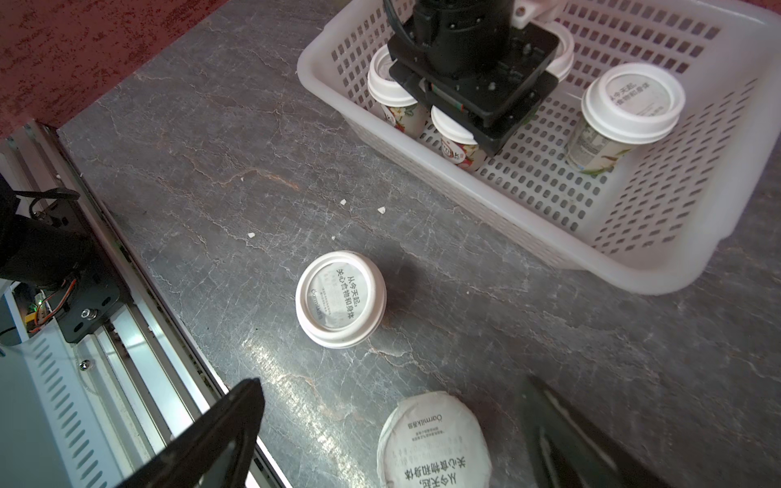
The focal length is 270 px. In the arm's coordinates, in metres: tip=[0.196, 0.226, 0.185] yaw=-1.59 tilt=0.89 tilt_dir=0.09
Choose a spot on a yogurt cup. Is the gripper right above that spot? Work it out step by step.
Yogurt cup: at (633, 102)
Going straight down, the gripper lands at: (412, 380)
Gap right in the picture ≈ 0.205 m
Gap up in the picture ≈ 0.210 m
Picture right, in the arm's axes = (cos(yaw), sin(yaw)) = (cos(-1.59), sin(-1.59)) = (-0.019, -1.000)
Picture up, in the arm's axes = (-sin(yaw), cos(yaw)) = (1.000, -0.019)
Move = gap right × picture right + gap up × picture up = 0.205 × (-0.019, -1.000) + 0.210 × (1.000, -0.019) = (0.206, -0.209) m
New position = tip + move = (0.196, 0.226) + (0.206, -0.209) = (0.402, 0.017) m
Length of the move = √(0.206² + (-0.209)²) = 0.293 m
Lined up (within 0.02 m)? 0.293 ≥ 0.02, so no
